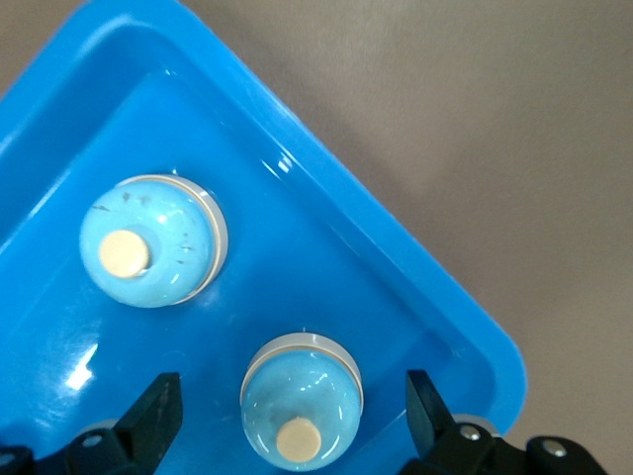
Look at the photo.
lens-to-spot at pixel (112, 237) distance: 15 cm.
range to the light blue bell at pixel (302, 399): 17 cm.
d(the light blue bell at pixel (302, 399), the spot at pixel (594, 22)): 22 cm.
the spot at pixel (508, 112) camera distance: 19 cm.
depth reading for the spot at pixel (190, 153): 19 cm.
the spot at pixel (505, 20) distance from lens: 18 cm.
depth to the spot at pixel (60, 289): 20 cm.
